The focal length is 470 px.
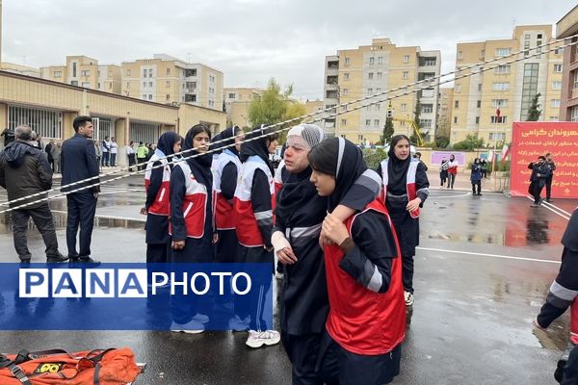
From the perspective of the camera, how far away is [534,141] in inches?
769

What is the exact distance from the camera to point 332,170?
2.22m

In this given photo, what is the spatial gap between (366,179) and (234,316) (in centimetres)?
291

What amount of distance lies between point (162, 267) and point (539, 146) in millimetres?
18523

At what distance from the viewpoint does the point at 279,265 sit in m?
6.38

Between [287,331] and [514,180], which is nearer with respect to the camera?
[287,331]

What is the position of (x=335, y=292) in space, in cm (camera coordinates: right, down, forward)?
(23, 48, 229)

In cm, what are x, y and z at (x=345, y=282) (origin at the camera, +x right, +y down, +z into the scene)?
(26, 42, 220)

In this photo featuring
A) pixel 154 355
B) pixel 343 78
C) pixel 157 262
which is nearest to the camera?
pixel 154 355

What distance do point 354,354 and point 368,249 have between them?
50cm

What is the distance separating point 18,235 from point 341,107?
5.13 m

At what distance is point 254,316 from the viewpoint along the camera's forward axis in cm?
427

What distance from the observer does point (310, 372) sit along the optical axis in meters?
2.56

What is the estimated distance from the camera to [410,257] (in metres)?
5.37

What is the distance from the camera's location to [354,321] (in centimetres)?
221

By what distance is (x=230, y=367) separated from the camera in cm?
373

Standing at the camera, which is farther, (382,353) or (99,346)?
(99,346)

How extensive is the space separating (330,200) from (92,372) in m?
2.00

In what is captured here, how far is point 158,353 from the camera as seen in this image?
3947mm

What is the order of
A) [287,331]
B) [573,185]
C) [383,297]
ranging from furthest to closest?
1. [573,185]
2. [287,331]
3. [383,297]

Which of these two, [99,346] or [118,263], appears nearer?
[99,346]

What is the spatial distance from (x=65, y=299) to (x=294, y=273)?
11.9 ft

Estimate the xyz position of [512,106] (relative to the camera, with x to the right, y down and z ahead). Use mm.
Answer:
(32292, -12484, 68625)
